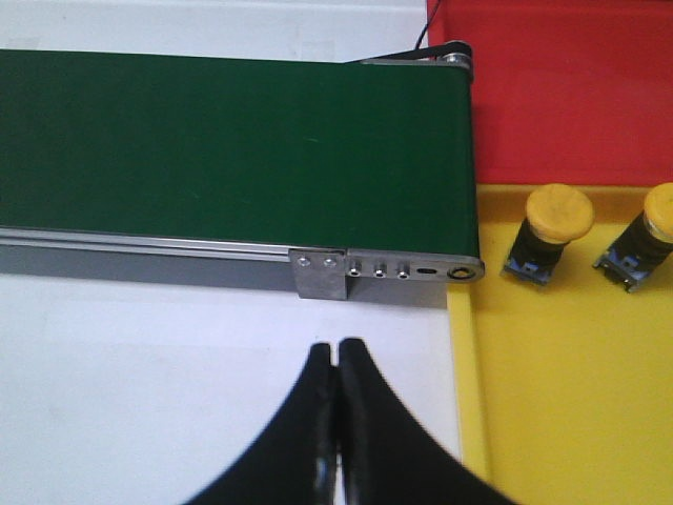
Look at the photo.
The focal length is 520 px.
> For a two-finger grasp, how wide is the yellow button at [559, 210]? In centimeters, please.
Approx. 3.7 centimeters.
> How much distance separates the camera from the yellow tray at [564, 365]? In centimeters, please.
Approx. 33.2 centimeters.
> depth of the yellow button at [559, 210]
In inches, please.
Approx. 11.8 inches.
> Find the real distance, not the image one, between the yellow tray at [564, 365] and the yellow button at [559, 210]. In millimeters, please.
Approx. 103 millimeters.
